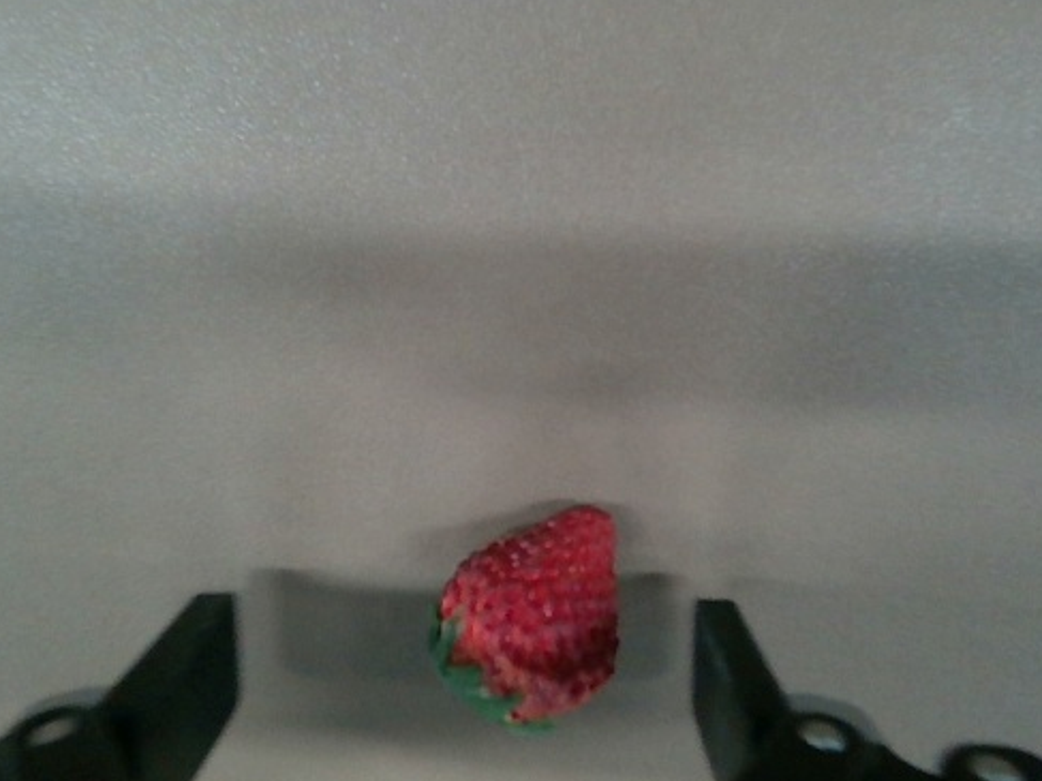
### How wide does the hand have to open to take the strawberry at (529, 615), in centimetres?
3.0 centimetres.

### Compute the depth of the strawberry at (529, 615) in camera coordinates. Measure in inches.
5.2 inches.

